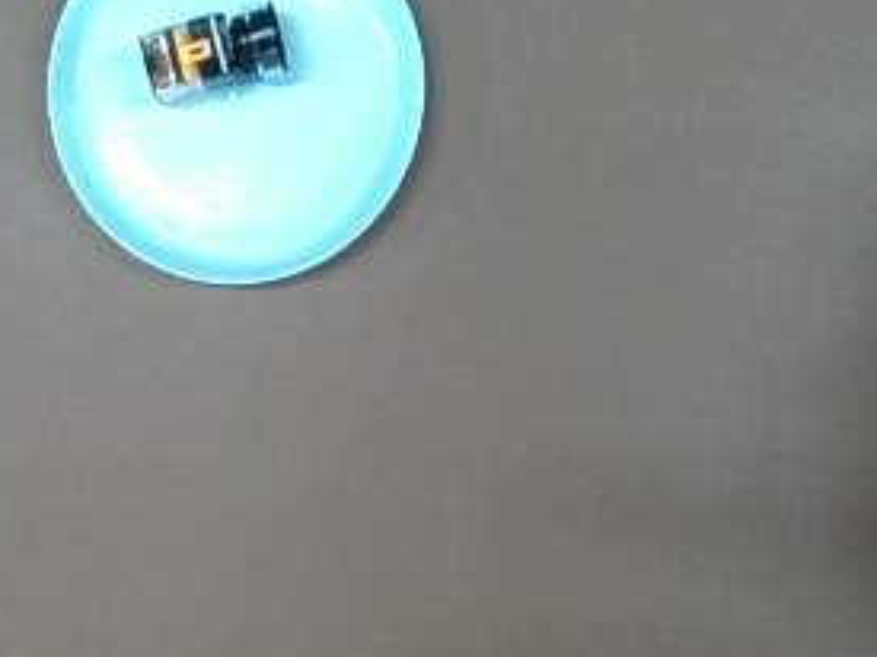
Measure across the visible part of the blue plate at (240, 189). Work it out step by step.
Real span: about 18.3 cm
Opposite edges: (49, 87), (422, 87)
Apparent span = 422 - 49 = 373 px
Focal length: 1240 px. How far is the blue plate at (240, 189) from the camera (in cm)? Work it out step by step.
Distance from the camera = focal length * real span / apparent span = 1240 * 18.3 / 373 = 60.8 cm
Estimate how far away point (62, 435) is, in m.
0.65
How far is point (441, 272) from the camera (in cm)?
62.5
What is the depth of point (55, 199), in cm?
63.4
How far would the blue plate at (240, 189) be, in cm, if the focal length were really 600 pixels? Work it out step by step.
Distance from the camera = focal length * real span / apparent span = 600 * 18.3 / 373 = 29.4 cm
